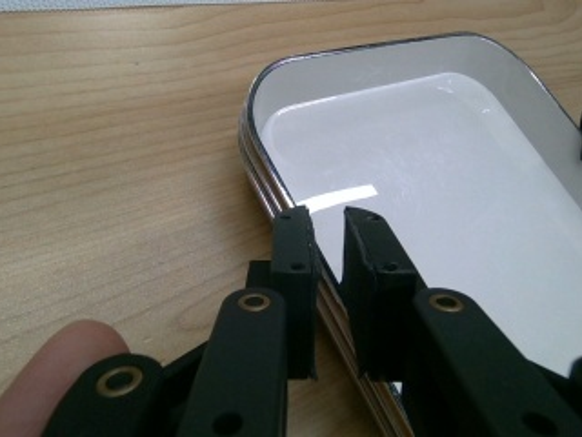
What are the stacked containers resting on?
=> They are resting on a light wooden surface.
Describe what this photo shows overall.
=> A black gripper with two jaws reaches toward the rim of shallow white containers with rounded corners, nested in a stack. They sit on a light wood-grain surface. Part of a person's finger or thumb shows at the lower left.
is the tray at x=451, y=182 more distant from the lens than pixel x=142, y=186
Yes or no?
=> yes
Given pixel x=93, y=173 and pixel x=228, y=137, return the one closer to the camera.
=> pixel x=93, y=173
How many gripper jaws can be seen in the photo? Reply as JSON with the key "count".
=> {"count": 2}
